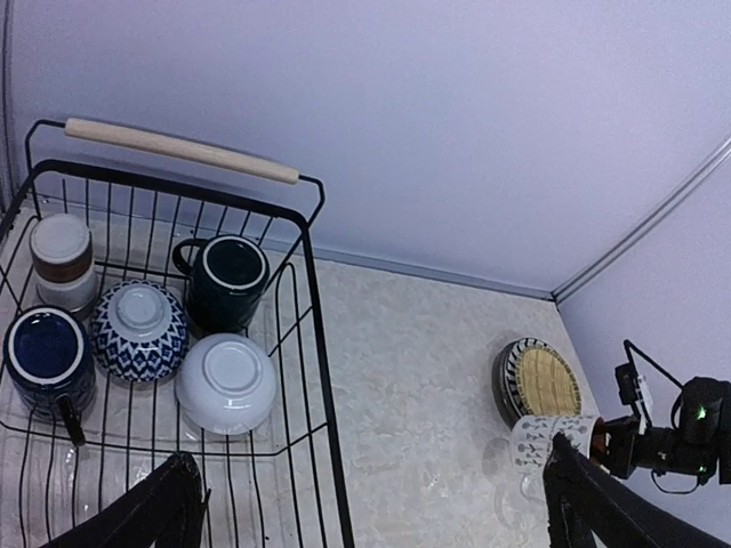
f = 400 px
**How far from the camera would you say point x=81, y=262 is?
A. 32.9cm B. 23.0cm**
A.

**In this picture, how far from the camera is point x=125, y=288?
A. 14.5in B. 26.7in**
A.

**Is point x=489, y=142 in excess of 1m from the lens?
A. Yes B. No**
B.

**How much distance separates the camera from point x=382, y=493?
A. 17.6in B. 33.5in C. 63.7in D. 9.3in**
A.

